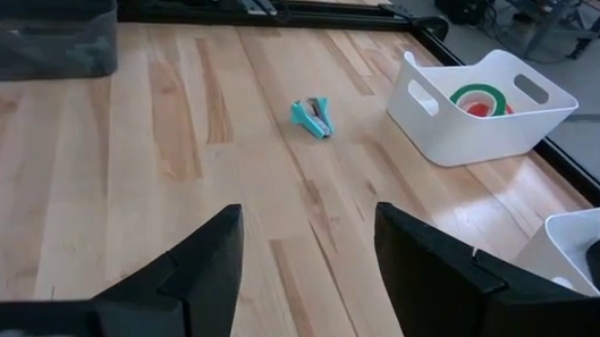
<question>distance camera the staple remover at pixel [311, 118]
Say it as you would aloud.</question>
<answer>Forty-four centimetres.</answer>
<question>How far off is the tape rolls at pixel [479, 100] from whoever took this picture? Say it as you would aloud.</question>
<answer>Forty-five centimetres.</answer>
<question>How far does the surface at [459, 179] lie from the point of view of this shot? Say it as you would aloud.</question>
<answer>Forty-four centimetres.</answer>
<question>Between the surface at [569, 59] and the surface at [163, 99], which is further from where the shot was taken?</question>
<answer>The surface at [569, 59].</answer>
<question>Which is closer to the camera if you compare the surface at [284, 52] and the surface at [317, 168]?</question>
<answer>The surface at [317, 168].</answer>
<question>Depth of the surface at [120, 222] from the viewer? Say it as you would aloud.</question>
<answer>Thirty centimetres.</answer>
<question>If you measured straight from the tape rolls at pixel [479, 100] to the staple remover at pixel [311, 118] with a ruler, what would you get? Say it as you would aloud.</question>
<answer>Twenty centimetres.</answer>
